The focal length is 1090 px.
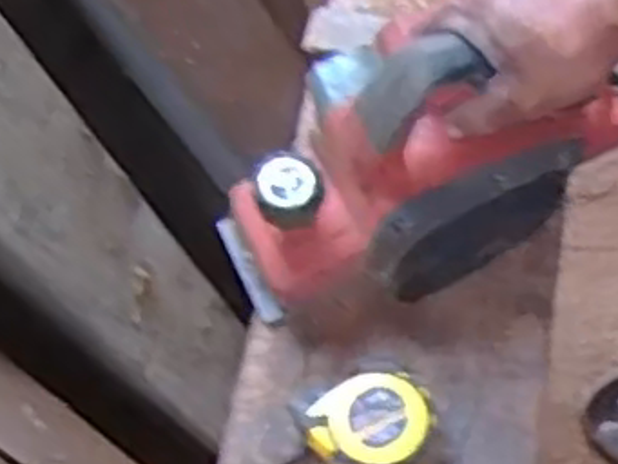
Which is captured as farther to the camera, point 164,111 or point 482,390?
point 164,111

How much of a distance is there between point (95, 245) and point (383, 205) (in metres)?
0.328

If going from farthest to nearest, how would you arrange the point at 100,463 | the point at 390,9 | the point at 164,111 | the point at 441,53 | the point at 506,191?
the point at 164,111, the point at 100,463, the point at 390,9, the point at 506,191, the point at 441,53

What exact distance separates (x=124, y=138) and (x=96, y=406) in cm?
24.7

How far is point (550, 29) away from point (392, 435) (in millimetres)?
242

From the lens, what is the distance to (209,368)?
1066mm

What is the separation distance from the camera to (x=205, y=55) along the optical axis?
960 millimetres

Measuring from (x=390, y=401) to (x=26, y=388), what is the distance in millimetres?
336

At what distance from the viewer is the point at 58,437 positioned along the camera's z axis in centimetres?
86.3

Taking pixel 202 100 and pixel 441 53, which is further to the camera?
pixel 202 100

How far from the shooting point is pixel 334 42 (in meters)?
0.762

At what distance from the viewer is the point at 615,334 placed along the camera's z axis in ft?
4.154

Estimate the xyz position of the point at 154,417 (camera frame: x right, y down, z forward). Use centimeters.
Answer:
(-14.2, 17.3, 105.0)

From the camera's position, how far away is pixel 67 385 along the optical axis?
1015mm

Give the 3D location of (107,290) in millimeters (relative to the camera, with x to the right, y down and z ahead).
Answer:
(-160, 46, 898)

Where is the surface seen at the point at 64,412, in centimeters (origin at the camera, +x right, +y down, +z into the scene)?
(-18.8, 13.9, 87.8)

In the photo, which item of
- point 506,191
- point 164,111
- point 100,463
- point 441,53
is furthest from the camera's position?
point 164,111

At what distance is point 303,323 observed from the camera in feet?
2.239

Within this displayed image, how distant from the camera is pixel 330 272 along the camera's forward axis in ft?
2.167

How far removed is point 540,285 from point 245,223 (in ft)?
0.621

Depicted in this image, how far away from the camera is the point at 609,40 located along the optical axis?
0.547 meters

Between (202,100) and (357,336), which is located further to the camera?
(202,100)

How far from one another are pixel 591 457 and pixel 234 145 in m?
0.558
